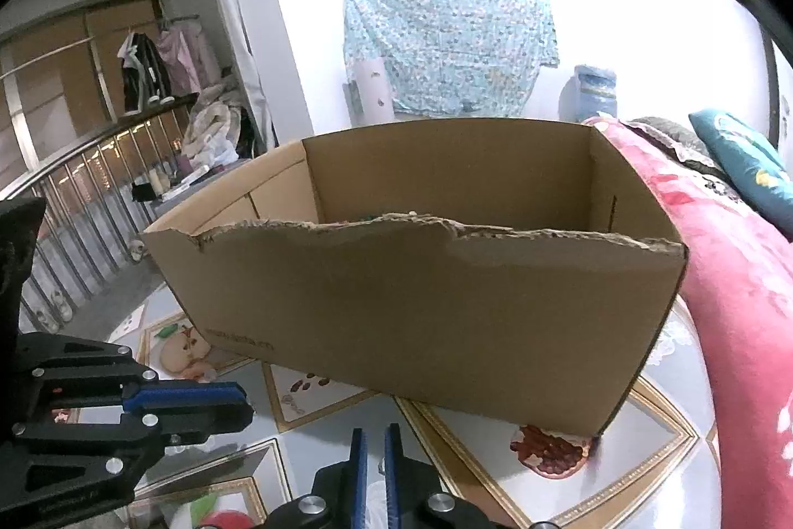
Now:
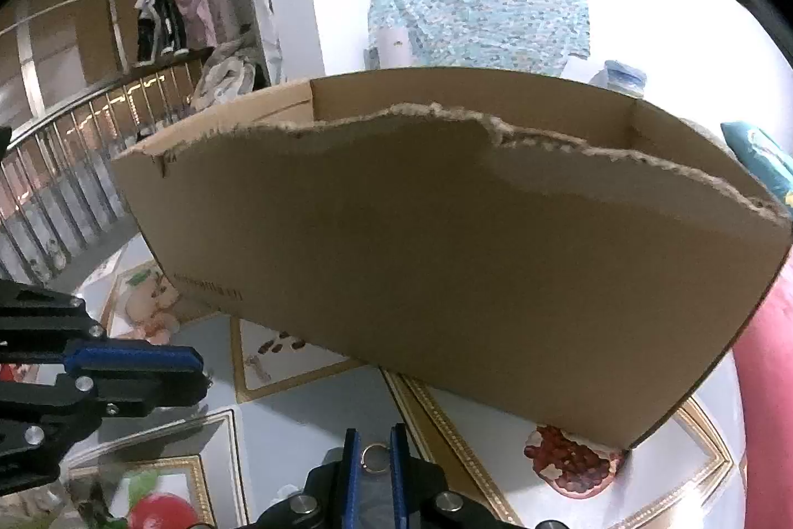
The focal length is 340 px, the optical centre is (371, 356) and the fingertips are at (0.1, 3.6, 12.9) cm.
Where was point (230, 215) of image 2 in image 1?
[262, 286]
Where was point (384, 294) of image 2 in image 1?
[389, 341]
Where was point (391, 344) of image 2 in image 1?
[399, 377]
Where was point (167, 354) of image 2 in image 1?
[216, 390]
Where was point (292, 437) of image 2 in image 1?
[328, 455]
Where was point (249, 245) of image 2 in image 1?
[279, 308]
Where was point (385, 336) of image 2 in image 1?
[394, 371]
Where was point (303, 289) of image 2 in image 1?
[325, 340]
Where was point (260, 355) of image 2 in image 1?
[293, 393]
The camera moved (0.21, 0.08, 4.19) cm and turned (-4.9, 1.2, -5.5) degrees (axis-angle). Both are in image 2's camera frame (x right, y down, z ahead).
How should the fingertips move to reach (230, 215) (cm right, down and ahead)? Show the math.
Same point in image 1: (262, 286)
Lens distortion: too large to triangulate
Depth ≈ 12.1 cm
Right of the camera ≈ -5.7 cm
Down from the camera ≈ -5.7 cm
Offset = (right, down, depth) - fingertips = (-5.7, -5.7, 12.1) - (0.1, 3.6, 12.9) = (-5.8, -9.3, -0.8) cm
If I closed now, would that point be between the fingertips? no
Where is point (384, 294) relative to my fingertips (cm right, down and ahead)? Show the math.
Same point in image 1: (389, 341)
Lens distortion: too large to triangulate
Depth ≈ 11.7 cm
Right of the camera = (x - centre x) · depth / focal length = (384 - 371) · 11.7 / 340 = 0.4 cm
Down from the camera = (y - centre y) · depth / focal length = (294 - 356) · 11.7 / 340 = -2.1 cm
Offset = (right, down, depth) - fingertips = (0.4, -2.1, 11.7) - (0.1, 3.6, 12.9) = (0.3, -5.7, -1.2) cm
If I closed now, would that point be between the fingertips? no
